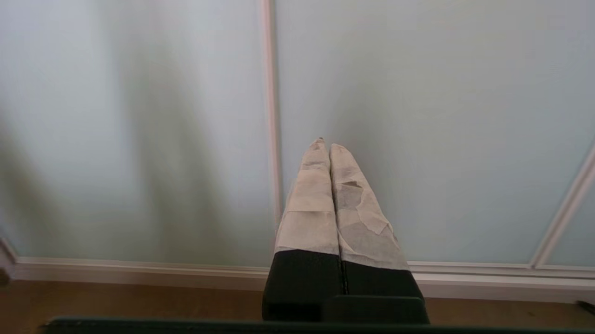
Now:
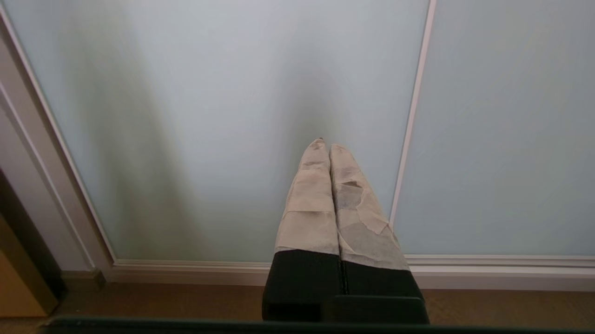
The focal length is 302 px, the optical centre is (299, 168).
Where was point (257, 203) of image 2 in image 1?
[160, 196]
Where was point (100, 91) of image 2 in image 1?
out of view
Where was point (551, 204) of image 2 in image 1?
[445, 200]
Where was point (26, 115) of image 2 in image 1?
out of view
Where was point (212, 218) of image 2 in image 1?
[121, 209]
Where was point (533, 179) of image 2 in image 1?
[422, 174]
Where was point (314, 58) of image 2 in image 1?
[187, 53]
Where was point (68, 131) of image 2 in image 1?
out of view
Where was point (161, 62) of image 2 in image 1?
[43, 56]
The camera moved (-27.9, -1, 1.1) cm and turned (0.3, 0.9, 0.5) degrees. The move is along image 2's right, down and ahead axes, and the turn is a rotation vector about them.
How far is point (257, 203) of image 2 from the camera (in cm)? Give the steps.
Match in image 1: (160, 196)
Lens distortion: small
Corrected for the turn = (160, 196) rotated by (-0.3, -0.9, -0.5) degrees = (154, 199)
Parallax in x = 154 − 257 = -103 px
Pixels from centre = 154 − 299 = -145 px
Depth = (focal length × move right − pixels from centre × move ahead) / parallax = (302 × (-27.9) − (-145) × 1.1) / (-103) = (-8425.8 − (-159.5)) / (-103) = -8266.3 / (-103) = 80.3 cm
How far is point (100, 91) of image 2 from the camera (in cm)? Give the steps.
Match in image 1: out of view, so can't triangulate
Depth ≈ 67.0 cm
